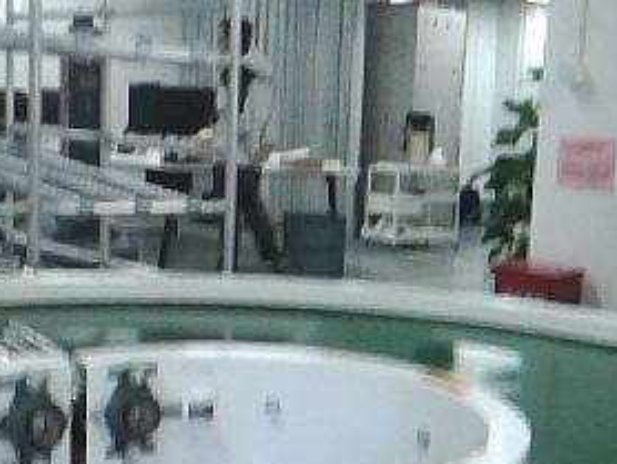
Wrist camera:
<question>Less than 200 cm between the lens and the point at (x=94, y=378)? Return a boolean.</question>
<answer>True</answer>
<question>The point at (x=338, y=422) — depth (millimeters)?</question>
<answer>1216</answer>
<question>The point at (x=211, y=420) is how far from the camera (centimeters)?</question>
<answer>123.5</answer>
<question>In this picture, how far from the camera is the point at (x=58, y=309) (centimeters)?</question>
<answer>165.5</answer>
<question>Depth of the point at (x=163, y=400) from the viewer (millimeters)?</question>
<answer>1219</answer>
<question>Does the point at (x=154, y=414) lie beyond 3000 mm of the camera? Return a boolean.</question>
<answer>False</answer>
